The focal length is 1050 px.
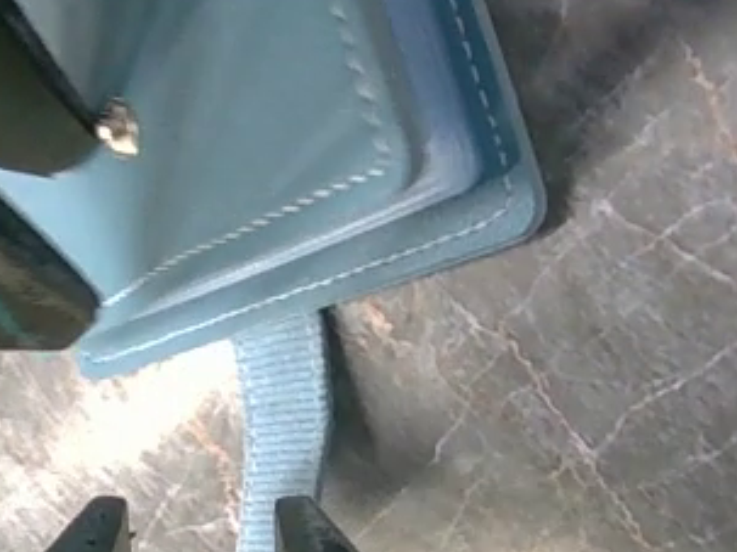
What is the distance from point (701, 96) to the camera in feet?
0.40

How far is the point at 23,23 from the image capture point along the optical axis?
0.13 m

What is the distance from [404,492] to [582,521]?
0.03m

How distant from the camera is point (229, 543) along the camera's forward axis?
0.19 m

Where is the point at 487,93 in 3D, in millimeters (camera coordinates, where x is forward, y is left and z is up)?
(130, -13, 21)

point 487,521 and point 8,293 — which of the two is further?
point 487,521

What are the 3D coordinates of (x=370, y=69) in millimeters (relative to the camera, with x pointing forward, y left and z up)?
(118, 0, 22)

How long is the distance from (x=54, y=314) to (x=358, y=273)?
0.04m

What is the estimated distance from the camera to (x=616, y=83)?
127 mm

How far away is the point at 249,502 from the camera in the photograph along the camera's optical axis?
172mm

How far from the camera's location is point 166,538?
0.20 metres

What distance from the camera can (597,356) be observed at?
5.39 inches

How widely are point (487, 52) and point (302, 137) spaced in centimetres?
2.4

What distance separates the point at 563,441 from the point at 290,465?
0.05 meters

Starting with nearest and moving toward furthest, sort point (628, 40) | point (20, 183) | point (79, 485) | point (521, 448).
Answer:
point (628, 40), point (521, 448), point (20, 183), point (79, 485)

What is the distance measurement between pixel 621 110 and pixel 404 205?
0.089 feet

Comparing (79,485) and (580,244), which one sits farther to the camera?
(79,485)

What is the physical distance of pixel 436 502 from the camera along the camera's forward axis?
0.518 ft

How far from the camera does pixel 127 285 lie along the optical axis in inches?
6.18

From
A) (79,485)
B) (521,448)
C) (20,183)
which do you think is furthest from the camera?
(79,485)

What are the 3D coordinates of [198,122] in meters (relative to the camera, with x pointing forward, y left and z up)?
(0.138, 0.023, 0.020)
